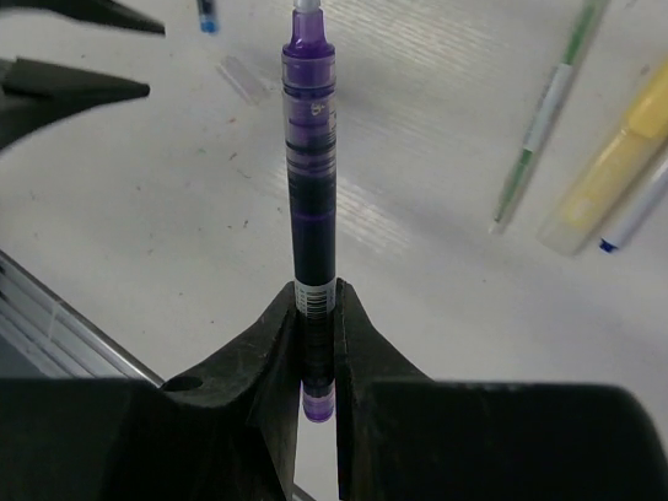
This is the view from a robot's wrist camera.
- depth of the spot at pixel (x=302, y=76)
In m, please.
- 0.083 metres
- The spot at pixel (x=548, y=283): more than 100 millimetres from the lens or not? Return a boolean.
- true
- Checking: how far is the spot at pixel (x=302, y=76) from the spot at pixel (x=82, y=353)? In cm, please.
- 49.6 centimetres
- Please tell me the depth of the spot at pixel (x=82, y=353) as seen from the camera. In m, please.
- 0.491 metres
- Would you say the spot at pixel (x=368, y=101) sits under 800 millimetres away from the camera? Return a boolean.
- true
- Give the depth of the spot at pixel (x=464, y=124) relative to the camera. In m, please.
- 0.287 metres
